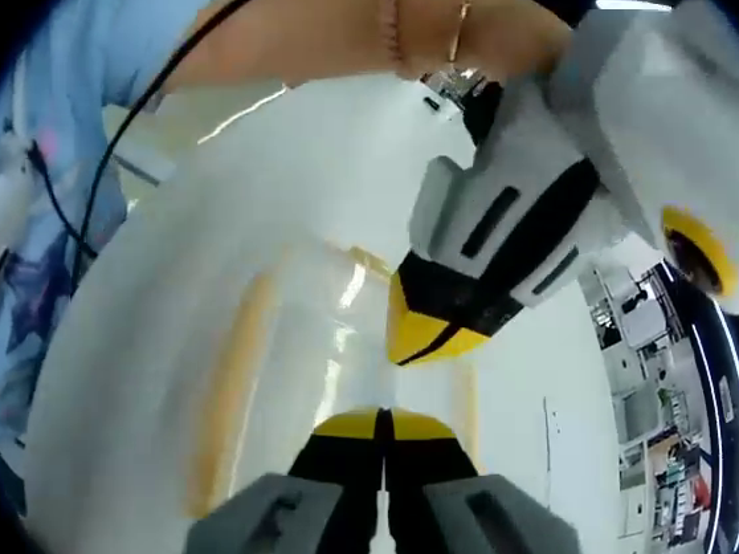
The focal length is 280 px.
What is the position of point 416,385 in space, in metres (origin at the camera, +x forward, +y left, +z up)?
(0.238, -0.042, -0.098)

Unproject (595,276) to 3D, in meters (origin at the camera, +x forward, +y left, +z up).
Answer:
(2.115, -2.243, 0.035)

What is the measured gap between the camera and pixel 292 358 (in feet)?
0.627

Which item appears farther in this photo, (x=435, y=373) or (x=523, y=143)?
(x=435, y=373)

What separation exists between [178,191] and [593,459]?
0.839 meters

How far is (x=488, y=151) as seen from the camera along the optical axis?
6.7 centimetres

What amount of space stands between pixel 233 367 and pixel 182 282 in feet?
0.240

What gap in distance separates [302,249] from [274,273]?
0.132 feet

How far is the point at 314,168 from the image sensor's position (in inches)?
12.80

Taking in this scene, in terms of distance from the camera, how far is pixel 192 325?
16.2 centimetres

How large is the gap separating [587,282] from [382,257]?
288.7cm

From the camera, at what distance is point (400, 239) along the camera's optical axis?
0.343 m

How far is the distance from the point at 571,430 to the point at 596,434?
206 mm

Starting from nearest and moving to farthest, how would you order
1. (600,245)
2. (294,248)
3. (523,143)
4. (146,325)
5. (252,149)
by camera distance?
(523,143) → (600,245) → (146,325) → (294,248) → (252,149)

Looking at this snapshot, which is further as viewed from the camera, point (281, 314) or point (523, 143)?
point (281, 314)

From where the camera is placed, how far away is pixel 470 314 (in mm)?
107

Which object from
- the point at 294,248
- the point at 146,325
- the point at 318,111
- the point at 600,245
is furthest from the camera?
the point at 318,111

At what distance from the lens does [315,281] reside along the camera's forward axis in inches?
9.44

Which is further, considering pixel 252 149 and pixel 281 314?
pixel 252 149

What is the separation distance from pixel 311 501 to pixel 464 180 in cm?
9.1

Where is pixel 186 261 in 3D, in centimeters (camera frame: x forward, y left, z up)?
(18.1, 14.1, 1.3)

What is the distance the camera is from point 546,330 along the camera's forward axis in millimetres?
470

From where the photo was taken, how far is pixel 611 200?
7.1 centimetres
